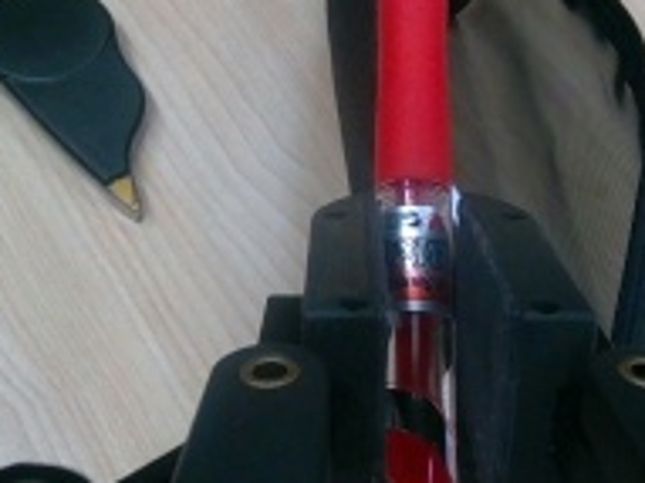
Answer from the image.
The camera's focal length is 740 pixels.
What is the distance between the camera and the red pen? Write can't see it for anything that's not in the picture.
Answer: 13 centimeters
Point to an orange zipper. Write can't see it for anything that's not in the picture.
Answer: can't see it
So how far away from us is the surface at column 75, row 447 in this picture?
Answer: 21 centimeters
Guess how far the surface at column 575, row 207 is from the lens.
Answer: 27 centimeters
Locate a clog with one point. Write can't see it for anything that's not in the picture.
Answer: can't see it
